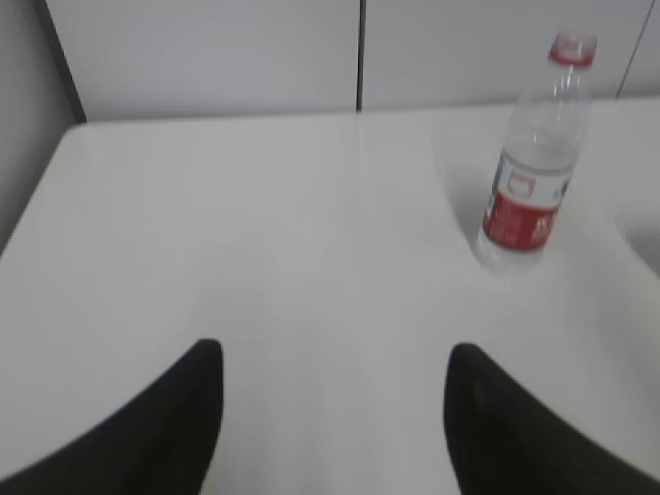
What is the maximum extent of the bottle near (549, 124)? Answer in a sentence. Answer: Tip to tip, the bottle near (549, 124) measures about 21.6 cm.
